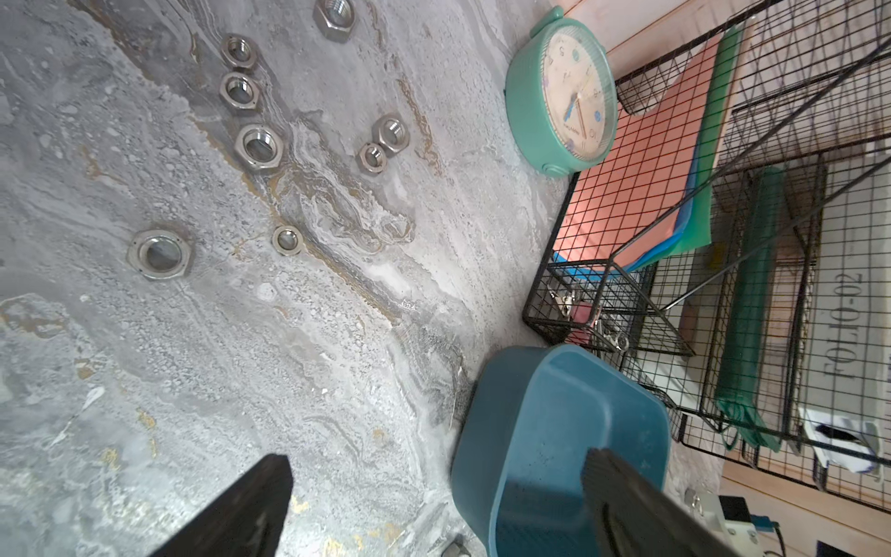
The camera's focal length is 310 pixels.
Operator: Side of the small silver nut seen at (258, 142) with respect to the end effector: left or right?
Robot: Easy: left.
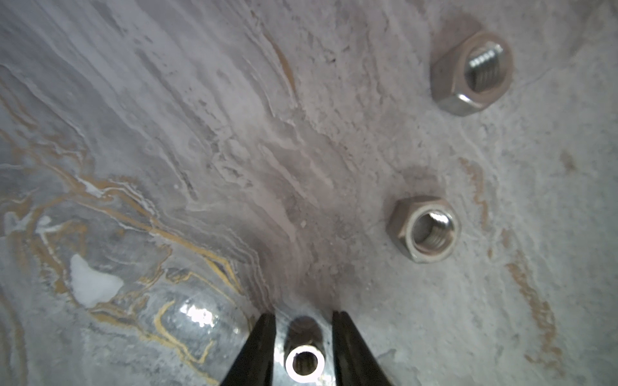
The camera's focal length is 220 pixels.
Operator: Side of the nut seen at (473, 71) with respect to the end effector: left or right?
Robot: Easy: right.
